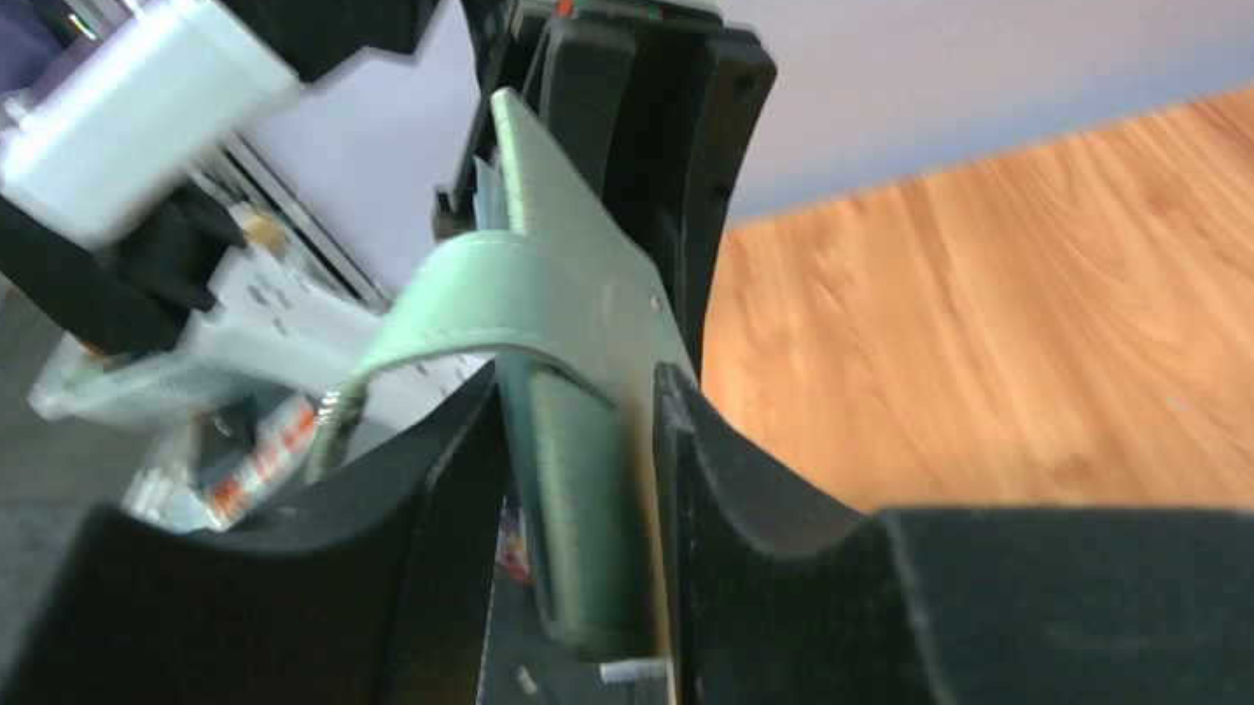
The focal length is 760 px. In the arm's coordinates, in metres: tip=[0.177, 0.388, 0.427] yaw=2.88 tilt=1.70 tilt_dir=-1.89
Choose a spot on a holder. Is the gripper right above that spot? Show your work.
Holder: pixel (579, 495)
Where the gripper would land: (583, 379)
Offset right in the image ≈ 0.003 m
Offset up in the image ≈ -0.031 m
Image right, in the arm's axes = (cos(yaw), sin(yaw)) = (cos(2.88), sin(2.88)) = (-0.966, 0.259)
Image up, in the arm's axes = (-sin(yaw), cos(yaw)) = (-0.259, -0.966)
Move = offset right * image right + offset up * image up = 0.003 * (-0.966, 0.259) + (-0.031) * (-0.259, -0.966) = (0.005, 0.031) m
New position = tip + move = (0.177, 0.388) + (0.005, 0.031) = (0.182, 0.419) m
Length of the move = sqrt(0.005^2 + 0.031^2) = 0.031 m
Lined up (within 0.02 m)? 0.031 >= 0.02, so no
